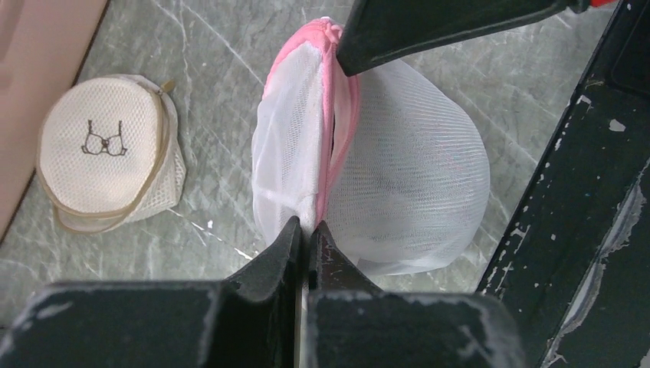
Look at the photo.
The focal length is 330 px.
Query: In this image, is the spot at pixel x=450, y=46 over 130 mm away from the camera?
Result: Yes
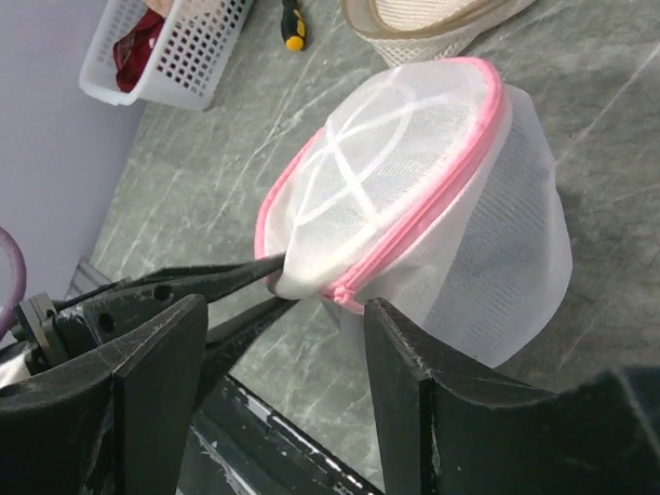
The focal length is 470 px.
Query: In this image, is the spot at pixel x=332, y=177 over 500 mm away from the camera?
Result: No
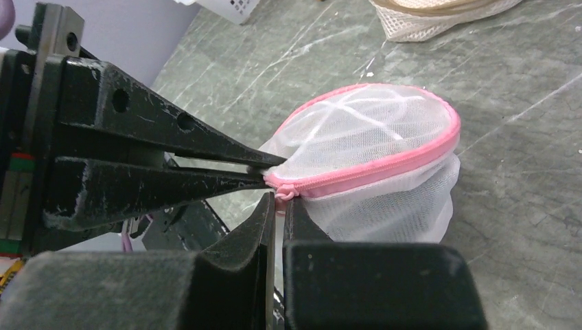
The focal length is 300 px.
Query: In this image, is the spot at pixel x=408, y=106 over 100 mm away from the camera?
Result: Yes
